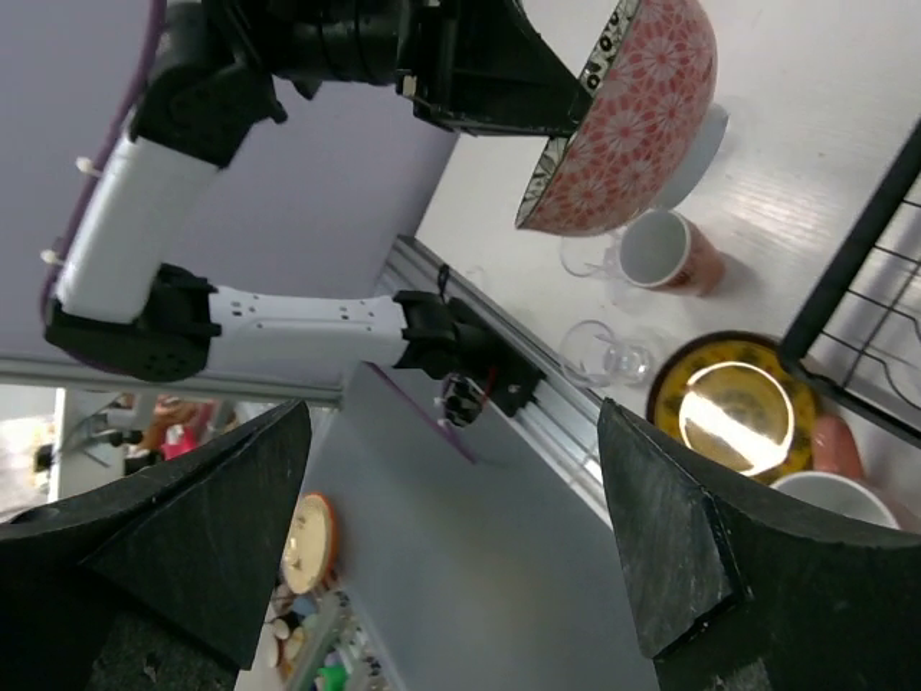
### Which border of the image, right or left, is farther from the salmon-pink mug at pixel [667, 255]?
left

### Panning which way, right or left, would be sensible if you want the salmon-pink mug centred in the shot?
right

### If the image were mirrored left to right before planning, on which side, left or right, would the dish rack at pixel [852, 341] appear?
left

